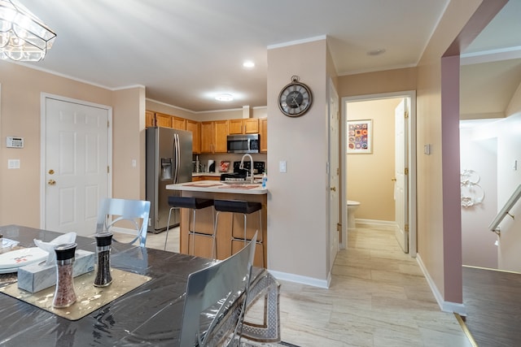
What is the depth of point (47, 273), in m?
0.933
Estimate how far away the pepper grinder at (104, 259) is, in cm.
97.5
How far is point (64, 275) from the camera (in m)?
0.828
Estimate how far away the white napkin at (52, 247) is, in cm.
96.8
